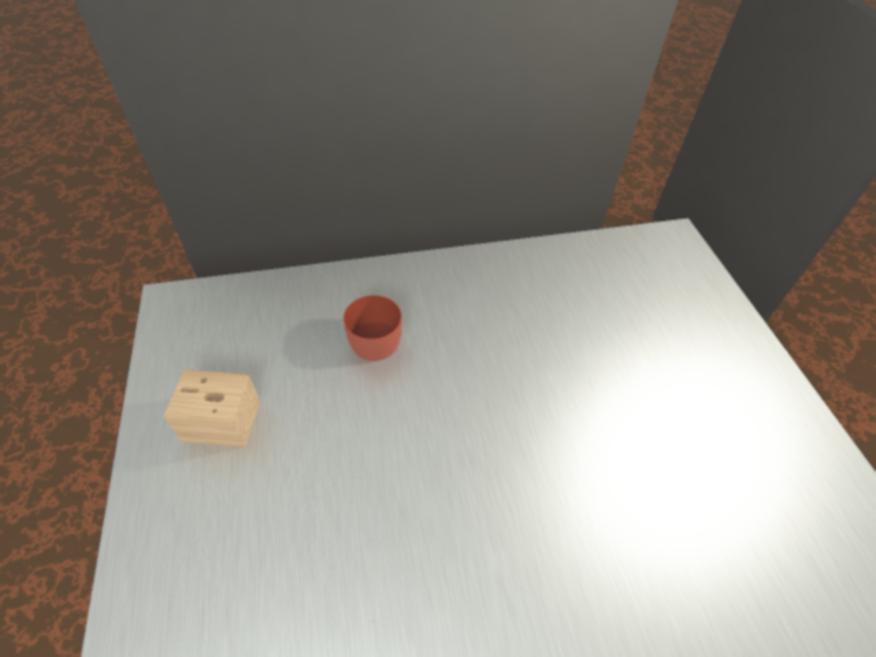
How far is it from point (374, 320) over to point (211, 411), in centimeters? 31
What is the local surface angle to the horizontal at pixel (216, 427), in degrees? 89
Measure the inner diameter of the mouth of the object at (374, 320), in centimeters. 9
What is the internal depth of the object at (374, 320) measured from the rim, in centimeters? 6
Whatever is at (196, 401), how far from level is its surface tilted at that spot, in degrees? 1
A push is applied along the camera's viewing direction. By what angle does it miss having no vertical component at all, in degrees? 51
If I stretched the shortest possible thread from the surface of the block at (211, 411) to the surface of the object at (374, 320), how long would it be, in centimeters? 16
